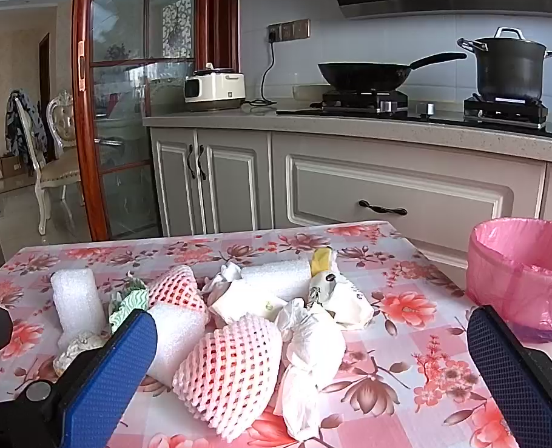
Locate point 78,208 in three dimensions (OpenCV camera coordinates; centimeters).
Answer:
(-194.7, -12.8, 331.5)

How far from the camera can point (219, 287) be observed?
457 millimetres

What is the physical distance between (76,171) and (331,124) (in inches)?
93.52

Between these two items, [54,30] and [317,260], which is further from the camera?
[54,30]

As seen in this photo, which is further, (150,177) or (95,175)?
(150,177)

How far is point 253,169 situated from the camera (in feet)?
3.808

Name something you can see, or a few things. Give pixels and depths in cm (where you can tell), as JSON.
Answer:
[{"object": "pink-lined bin", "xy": [541, 280], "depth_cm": 35.8}, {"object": "pink net sleeve", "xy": [228, 374]}]

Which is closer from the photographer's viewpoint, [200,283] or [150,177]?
[200,283]

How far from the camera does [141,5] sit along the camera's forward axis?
1.530m

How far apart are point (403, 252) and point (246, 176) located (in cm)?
68.4

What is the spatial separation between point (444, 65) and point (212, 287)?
1161 millimetres

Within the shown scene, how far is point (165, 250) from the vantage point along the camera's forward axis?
677mm

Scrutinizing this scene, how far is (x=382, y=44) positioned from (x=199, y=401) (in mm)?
1404

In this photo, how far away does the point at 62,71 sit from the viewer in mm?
4292

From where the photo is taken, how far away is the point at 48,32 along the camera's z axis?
431.4cm

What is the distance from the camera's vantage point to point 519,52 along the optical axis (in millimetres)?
701

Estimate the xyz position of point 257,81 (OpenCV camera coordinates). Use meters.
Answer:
(-0.104, -0.725, 1.818)

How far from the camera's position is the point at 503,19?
94.4 centimetres
